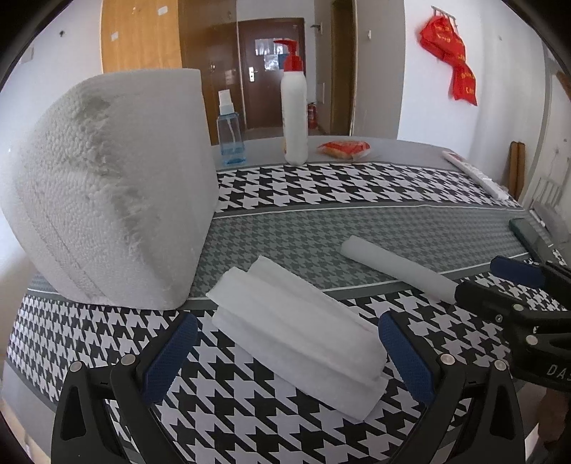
**How far away from the viewer does the houndstooth tablecloth @ [357, 185] sit? [centimetres] Answer in a sentence.**
From the viewpoint of this photo, the houndstooth tablecloth @ [357, 185] is 27.3 cm away.

**How far away from the viewer does the folded white foam sheet @ [299, 335] sit? [centimetres] Answer in a sentence.**
From the viewpoint of this photo, the folded white foam sheet @ [299, 335] is 11.6 cm away.

**How far away from the viewer does the point at [355, 310] sit? [centimetres] Answer in a sentence.**
From the viewpoint of this photo, the point at [355, 310] is 14.6 cm away.

**How far away from the viewer does the large white styrofoam block @ [110, 189] sit? [centimetres] Answer in a sentence.**
From the viewpoint of this photo, the large white styrofoam block @ [110, 189] is 7.6 cm away.

**How far away from the viewer does the point at [464, 314] sit? [centimetres] Answer in a sentence.**
From the viewpoint of this photo, the point at [464, 314] is 13.0 cm away.

